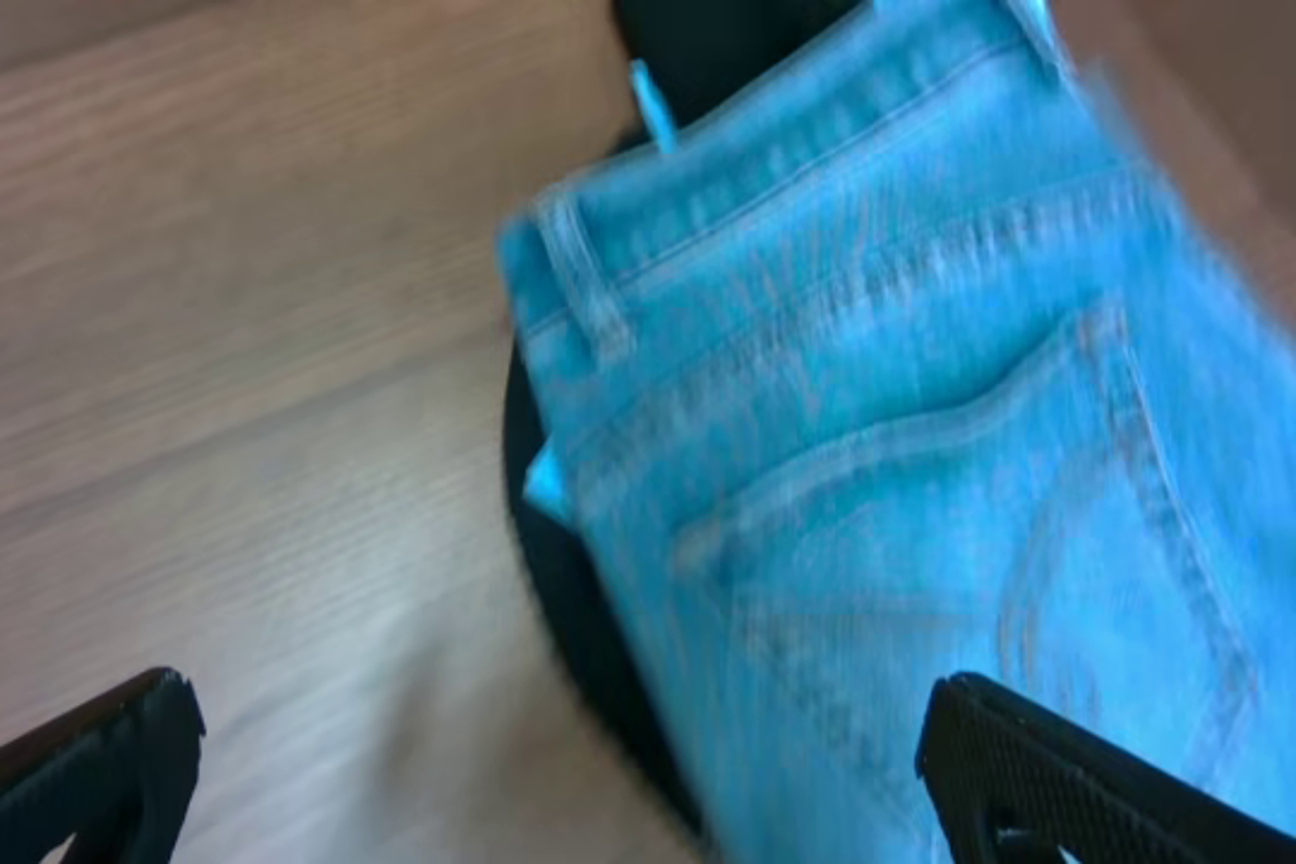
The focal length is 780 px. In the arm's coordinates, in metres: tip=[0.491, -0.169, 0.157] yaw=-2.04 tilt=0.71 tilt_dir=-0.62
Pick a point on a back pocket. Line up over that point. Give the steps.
Back pocket: at (963, 541)
Where the gripper would land: (496, 674)
Gap right in the image ≈ 0.125 m
Gap up in the image ≈ 0.036 m
Image right, in the arm's axes = (cos(yaw), sin(yaw)) = (cos(-2.04), sin(-2.04)) = (-0.452, -0.892)
Image up, in the arm's axes = (-sin(yaw), cos(yaw)) = (0.892, -0.452)
Move = gap right × image right + gap up × image up = 0.125 × (-0.452, -0.892) + 0.036 × (0.892, -0.452) = (-0.024, -0.128) m
Target = tip + move = (0.491, -0.169) + (-0.024, -0.128) = (0.467, -0.297) m
Length of the move = √((-0.024)² + (-0.128)²) = 0.130 m
Lined up before moving (within 0.02 m)? 0.130 ≥ 0.02, so no
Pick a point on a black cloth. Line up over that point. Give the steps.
Black cloth: at (706, 44)
Where the gripper would land: (496, 674)
Gap right in the image ≈ 0.067 m
Gap up in the image ≈ 0.218 m
Image right, in the arm's axes = (cos(yaw), sin(yaw)) = (cos(-2.04), sin(-2.04)) = (-0.452, -0.892)
Image up, in the arm's axes = (-sin(yaw), cos(yaw)) = (0.892, -0.452)
Move = gap right × image right + gap up × image up = 0.067 × (-0.452, -0.892) + 0.218 × (0.892, -0.452) = (0.164, -0.158) m
Target = tip + move = (0.491, -0.169) + (0.164, -0.158) = (0.655, -0.327) m
Length of the move = √(0.164² + (-0.158)²) = 0.228 m
Lined up before moving (within 0.02 m)? 0.228 ≥ 0.02, so no
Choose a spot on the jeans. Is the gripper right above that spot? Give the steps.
Jeans: at (937, 406)
Where the gripper would land: (496, 674)
Gap right in the image ≈ 0.115 m
Gap up in the image ≈ 0.072 m
Image right, in the arm's axes = (cos(yaw), sin(yaw)) = (cos(-2.04), sin(-2.04)) = (-0.452, -0.892)
Image up, in the arm's axes = (-sin(yaw), cos(yaw)) = (0.892, -0.452)
Move = gap right × image right + gap up × image up = 0.115 × (-0.452, -0.892) + 0.072 × (0.892, -0.452) = (0.012, -0.135) m
Target = tip + move = (0.491, -0.169) + (0.012, -0.135) = (0.503, -0.304) m
Length of the move = √(0.012² + (-0.135)²) = 0.136 m
Lined up (within 0.02 m)? 0.136 ≥ 0.02, so no
